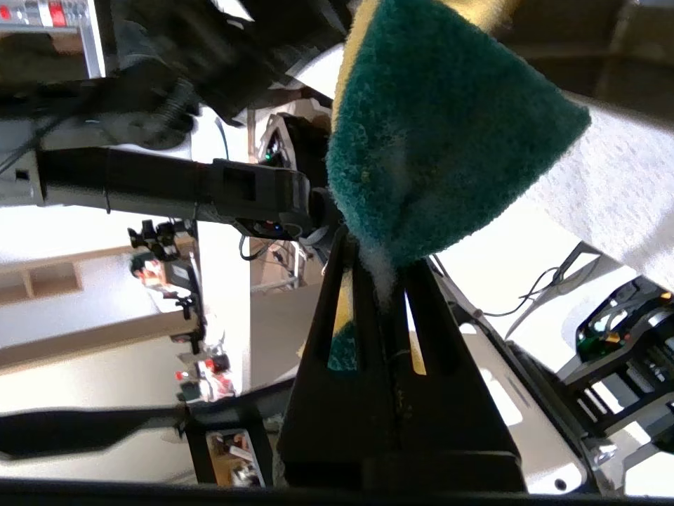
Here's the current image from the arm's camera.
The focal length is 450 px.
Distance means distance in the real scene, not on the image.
**Question:** Calculate the distance from the point at <642, 251> to the point at <495, 162>.
**Answer:** Roughly 30.2 cm.

**Question:** Calculate the distance from the point at <181, 238> to the point at <496, 179>.
**Answer:** Roughly 252.0 cm.

**Question:** Calculate the distance from the point at <464, 425> to the point at <439, 423>.
**Answer:** Roughly 0.4 cm.

**Question:** Estimate how far from the lens the point at <439, 423> is.
**Answer:** Roughly 7.6 cm.

**Question:** Between the point at <243, 350> and the point at <495, 162>, what's closest to the camera?
**Answer:** The point at <495, 162>.

**Question:** Looking at this photo, what's the depth of the point at <181, 238>?
**Answer:** Roughly 245.6 cm.

**Question:** I want to know how far the point at <464, 425> is from the camera.
**Answer:** Roughly 7.6 cm.

